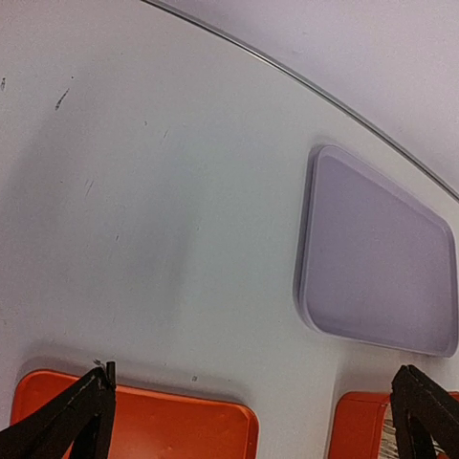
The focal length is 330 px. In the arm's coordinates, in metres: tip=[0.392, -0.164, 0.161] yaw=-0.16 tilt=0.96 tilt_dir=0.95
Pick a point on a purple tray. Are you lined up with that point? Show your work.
Purple tray: at (379, 286)
Going straight down, the gripper lands at: (142, 364)
Offset right in the image ≈ 0.259 m
Offset up in the image ≈ 0.081 m
Image right, in the arm's axes = (cos(yaw), sin(yaw)) = (cos(-0.16), sin(-0.16)) = (0.987, -0.159)
Image up, in the arm's axes = (-sin(yaw), cos(yaw)) = (0.159, 0.987)
Move = offset right * image right + offset up * image up = 0.259 * (0.987, -0.159) + 0.081 * (0.159, 0.987) = (0.269, 0.039) m
Goal = tip + move = (0.392, -0.164) + (0.269, 0.039) = (0.661, -0.125) m
Length of the move = sqrt(0.269^2 + 0.039^2) = 0.272 m
Lined up (within 0.02 m)? 0.272 >= 0.02, so no
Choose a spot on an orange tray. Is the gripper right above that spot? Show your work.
Orange tray: at (158, 425)
Going straight down, the gripper lands at: (142, 364)
Offset right in the image ≈ 0.012 m
Offset up in the image ≈ -0.047 m
Image right, in the arm's axes = (cos(yaw), sin(yaw)) = (cos(-0.16), sin(-0.16)) = (0.987, -0.159)
Image up, in the arm's axes = (-sin(yaw), cos(yaw)) = (0.159, 0.987)
Move = offset right * image right + offset up * image up = 0.012 * (0.987, -0.159) + (-0.047) * (0.159, 0.987) = (0.004, -0.048) m
Goal = tip + move = (0.392, -0.164) + (0.004, -0.048) = (0.396, -0.212) m
Length of the move = sqrt(0.004^2 + (-0.048)^2) = 0.048 m
Lined up (within 0.02 m)? 0.048 >= 0.02, so no
